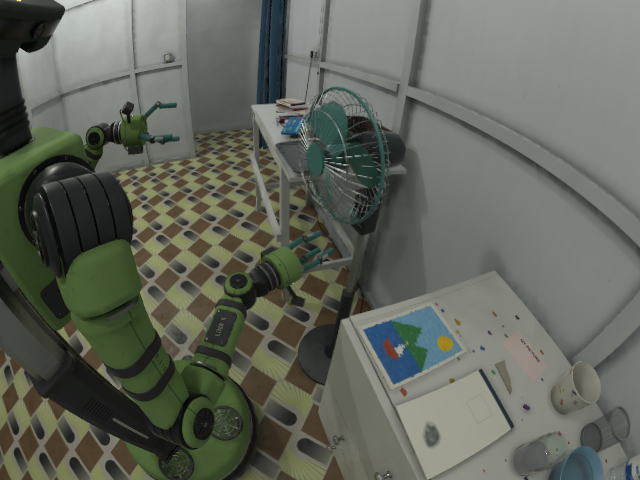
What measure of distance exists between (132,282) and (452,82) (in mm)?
1003

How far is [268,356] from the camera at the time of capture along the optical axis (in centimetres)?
129.7

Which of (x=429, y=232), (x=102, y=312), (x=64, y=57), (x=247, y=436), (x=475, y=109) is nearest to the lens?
(x=102, y=312)

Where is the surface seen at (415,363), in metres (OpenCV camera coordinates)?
(0.186, 0.240, 0.489)

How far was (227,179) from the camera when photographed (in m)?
2.652

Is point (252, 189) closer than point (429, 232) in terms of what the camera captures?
No

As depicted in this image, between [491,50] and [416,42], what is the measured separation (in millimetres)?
344

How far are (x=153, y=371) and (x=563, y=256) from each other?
85.1cm

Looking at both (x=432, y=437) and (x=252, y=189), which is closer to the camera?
(x=432, y=437)

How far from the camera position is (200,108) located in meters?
3.504

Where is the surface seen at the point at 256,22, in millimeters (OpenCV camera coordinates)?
(-865, -2964, 2966)

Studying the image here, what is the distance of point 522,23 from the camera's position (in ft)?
1.464

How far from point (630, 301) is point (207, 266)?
6.500 ft

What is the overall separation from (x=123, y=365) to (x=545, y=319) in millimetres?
905

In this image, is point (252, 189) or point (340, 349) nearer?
point (340, 349)

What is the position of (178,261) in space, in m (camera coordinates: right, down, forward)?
(-0.959, 0.146, 1.739)

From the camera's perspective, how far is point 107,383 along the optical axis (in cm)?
49.5

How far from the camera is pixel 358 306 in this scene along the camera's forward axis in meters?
1.587

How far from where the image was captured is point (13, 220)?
0.174 metres

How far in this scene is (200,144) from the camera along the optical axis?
3401mm

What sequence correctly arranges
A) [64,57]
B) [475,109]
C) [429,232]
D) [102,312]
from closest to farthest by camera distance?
1. [102,312]
2. [475,109]
3. [429,232]
4. [64,57]

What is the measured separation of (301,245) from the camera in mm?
1967

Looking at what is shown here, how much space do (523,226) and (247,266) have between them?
154.3 cm
